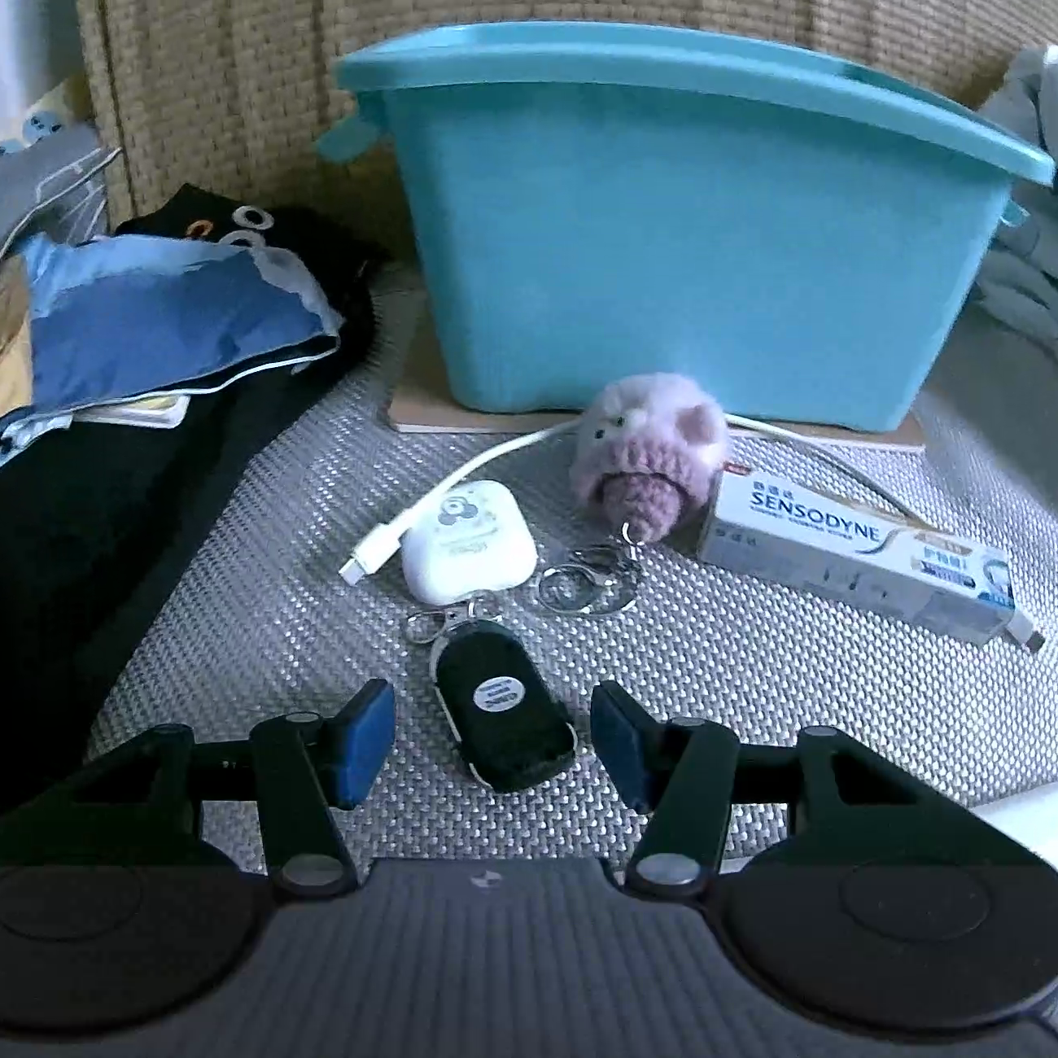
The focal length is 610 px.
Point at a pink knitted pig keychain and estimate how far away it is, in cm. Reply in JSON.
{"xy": [649, 456], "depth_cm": 18.6}
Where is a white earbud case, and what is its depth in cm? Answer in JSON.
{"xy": [471, 540], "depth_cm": 19.2}
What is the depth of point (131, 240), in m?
0.261
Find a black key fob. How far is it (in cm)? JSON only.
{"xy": [504, 714], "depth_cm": 15.8}
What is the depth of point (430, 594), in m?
0.189
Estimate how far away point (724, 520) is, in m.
0.183
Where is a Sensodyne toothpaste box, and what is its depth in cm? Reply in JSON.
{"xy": [858, 554], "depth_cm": 17.1}
